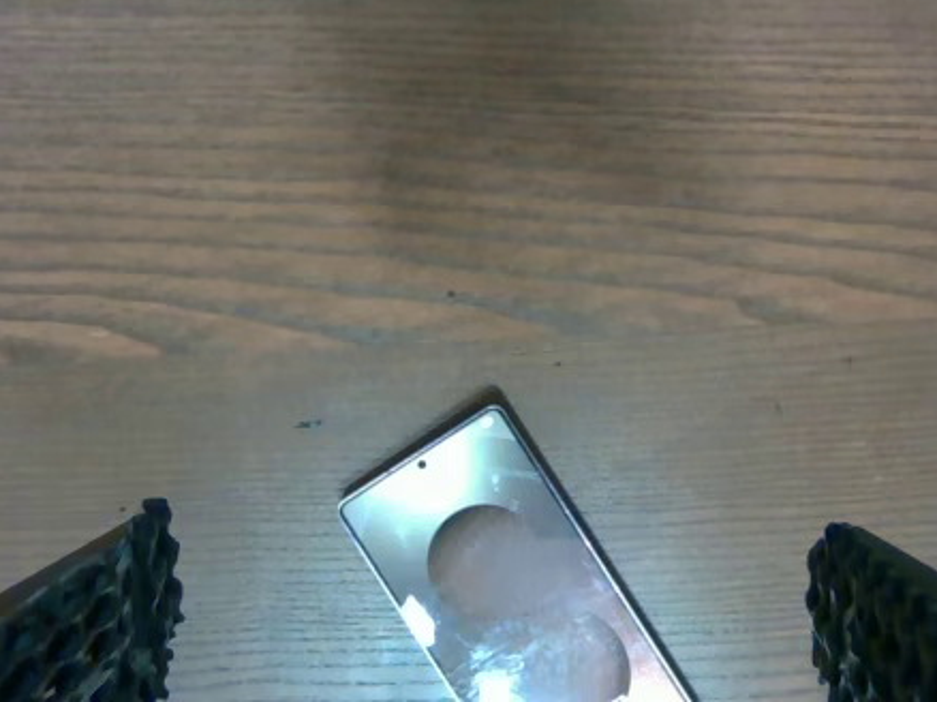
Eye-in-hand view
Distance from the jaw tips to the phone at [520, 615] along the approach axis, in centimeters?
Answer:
12.5 centimeters.
